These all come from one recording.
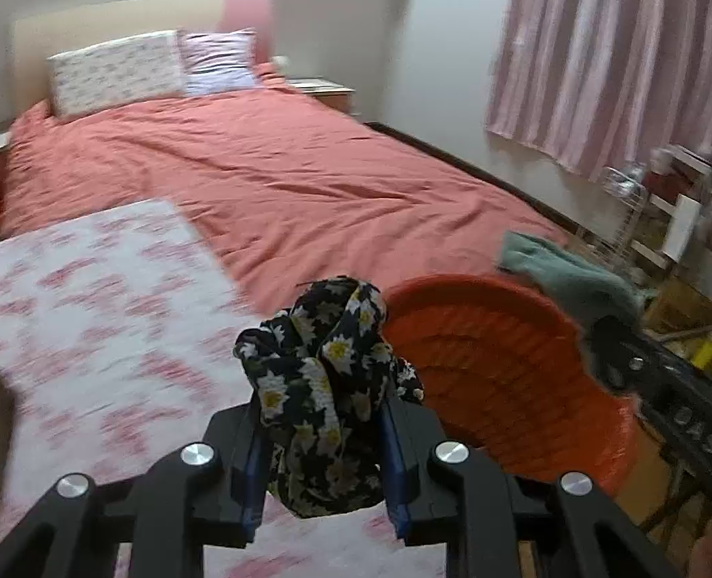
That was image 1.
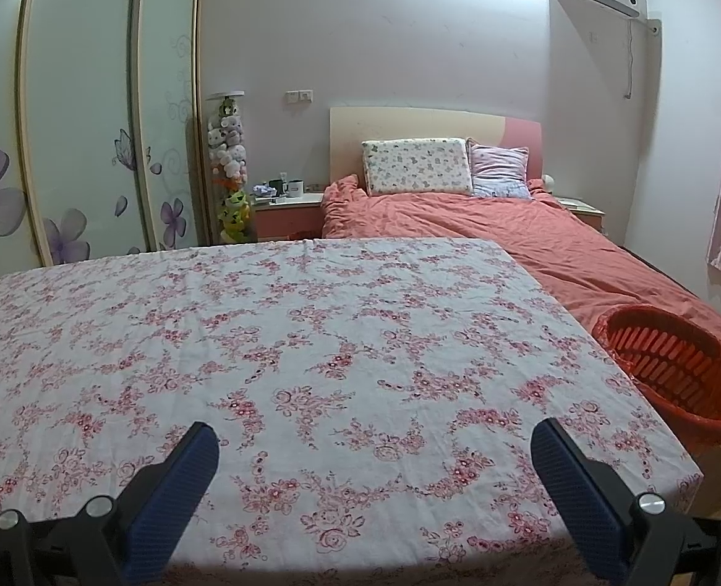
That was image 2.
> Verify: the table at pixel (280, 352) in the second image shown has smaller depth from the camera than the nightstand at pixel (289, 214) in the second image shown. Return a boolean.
True
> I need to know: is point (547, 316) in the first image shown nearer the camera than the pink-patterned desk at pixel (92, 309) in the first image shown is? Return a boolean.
False
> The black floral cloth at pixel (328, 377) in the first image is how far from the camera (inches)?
3.8 inches, roughly.
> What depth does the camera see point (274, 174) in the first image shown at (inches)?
Close to 46.5 inches.
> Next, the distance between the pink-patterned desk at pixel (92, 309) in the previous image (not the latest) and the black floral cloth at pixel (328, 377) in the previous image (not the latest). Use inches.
My estimate is 11.7 inches.
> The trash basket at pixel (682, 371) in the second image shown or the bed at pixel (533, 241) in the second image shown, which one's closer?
That would be the trash basket.
